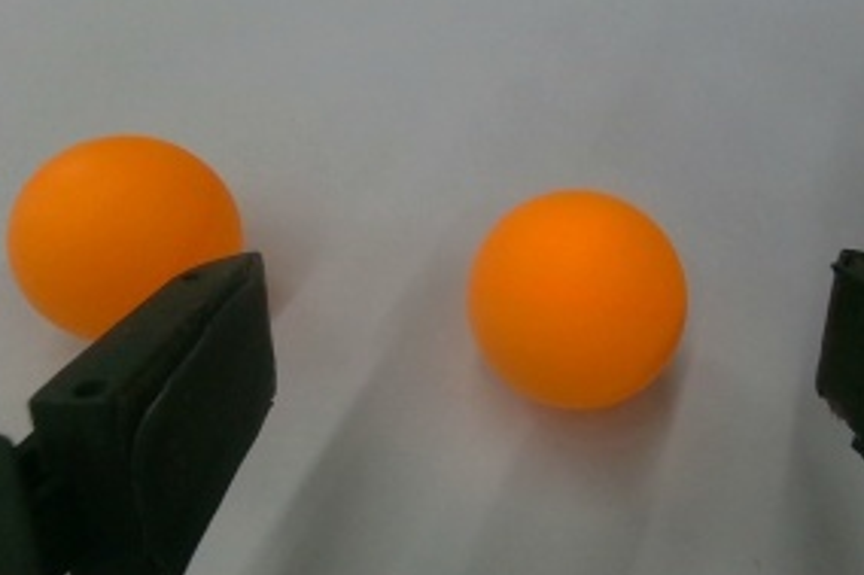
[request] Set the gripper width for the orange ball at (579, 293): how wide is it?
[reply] 37 mm
